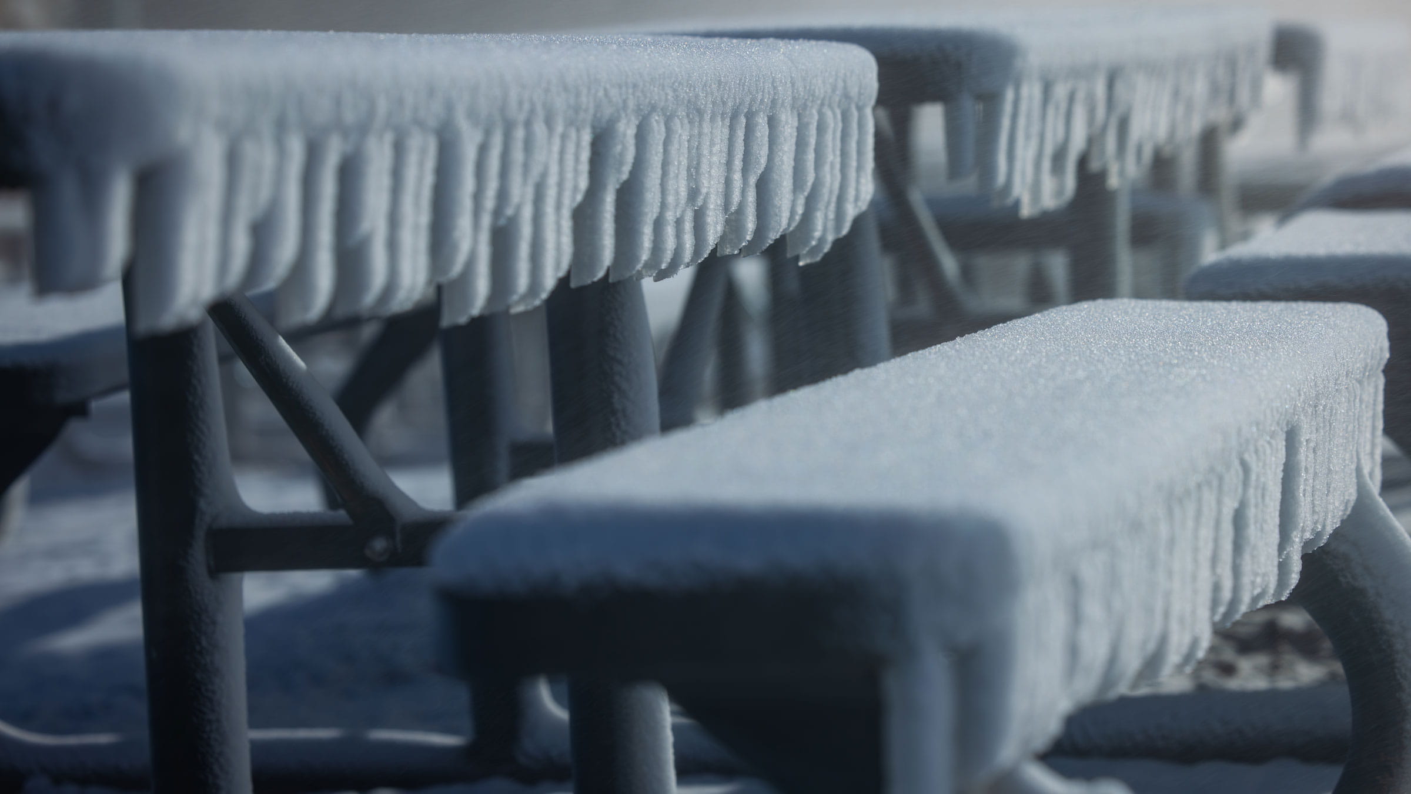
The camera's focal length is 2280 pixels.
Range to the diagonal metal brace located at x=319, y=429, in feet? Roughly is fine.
6 feet
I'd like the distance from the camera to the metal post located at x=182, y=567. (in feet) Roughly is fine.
6 feet
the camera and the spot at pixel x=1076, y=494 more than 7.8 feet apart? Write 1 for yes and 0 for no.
0
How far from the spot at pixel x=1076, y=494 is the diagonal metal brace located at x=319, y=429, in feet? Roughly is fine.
3 feet
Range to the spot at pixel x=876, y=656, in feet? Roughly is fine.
3 feet
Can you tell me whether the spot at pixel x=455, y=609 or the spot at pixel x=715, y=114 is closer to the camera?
the spot at pixel x=455, y=609
